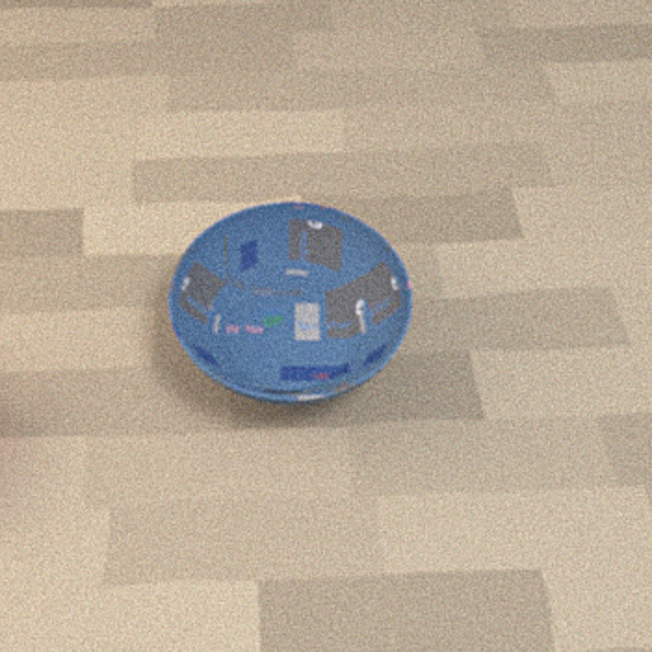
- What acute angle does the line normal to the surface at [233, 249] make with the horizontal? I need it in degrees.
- ~33 degrees
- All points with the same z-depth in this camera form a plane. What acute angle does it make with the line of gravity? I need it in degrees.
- ~56 degrees
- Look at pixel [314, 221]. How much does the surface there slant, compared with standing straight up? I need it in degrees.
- ~22 degrees
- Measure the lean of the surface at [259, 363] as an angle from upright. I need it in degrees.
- ~90 degrees
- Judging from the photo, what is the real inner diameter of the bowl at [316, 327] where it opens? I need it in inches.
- ~5 in
